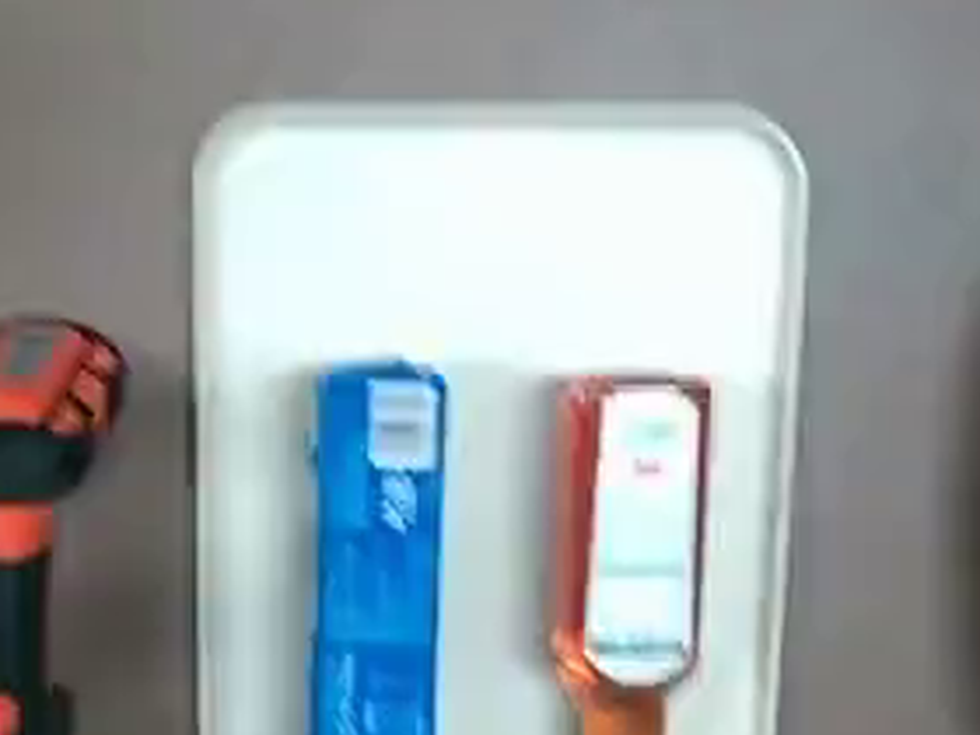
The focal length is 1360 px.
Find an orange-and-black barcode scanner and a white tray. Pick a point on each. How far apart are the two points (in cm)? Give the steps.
Orange-and-black barcode scanner: pixel (26, 407), depth: about 53.2 cm
White tray: pixel (516, 250), depth: about 60.0 cm
Offset in the image plane: about 21.4 cm
Depth offset = 60.0 - 53.2 = 6.8 cm
Total distance = sqrt(offset in the image plane^2 + depth offset^2) = sqrt(21.4^2 + 6.8^2) = 22.5 cm
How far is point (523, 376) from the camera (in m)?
0.610
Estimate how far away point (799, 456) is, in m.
0.615
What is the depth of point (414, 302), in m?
0.605
